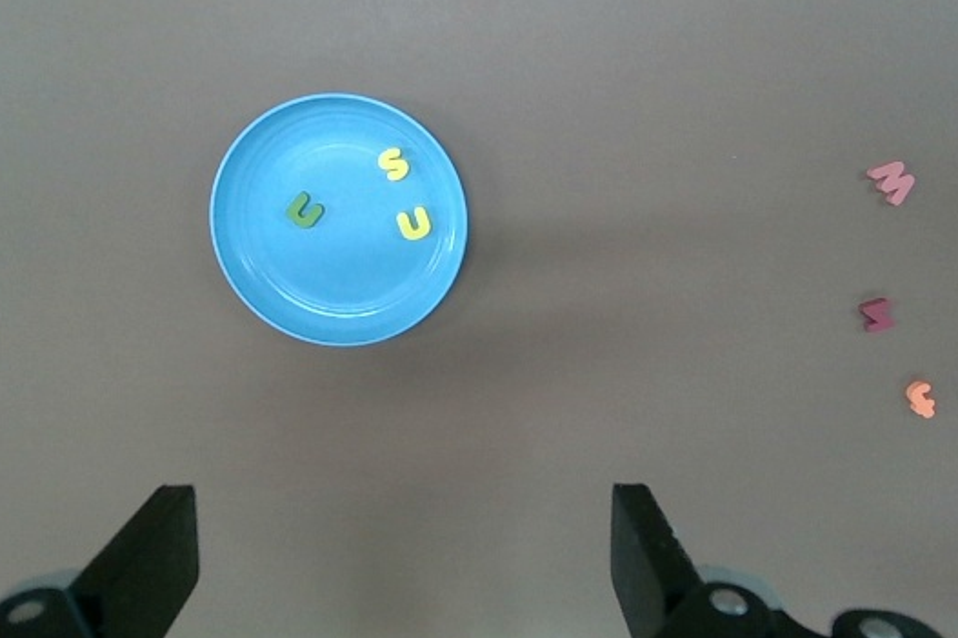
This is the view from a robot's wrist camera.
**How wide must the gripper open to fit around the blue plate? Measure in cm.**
19.6 centimeters

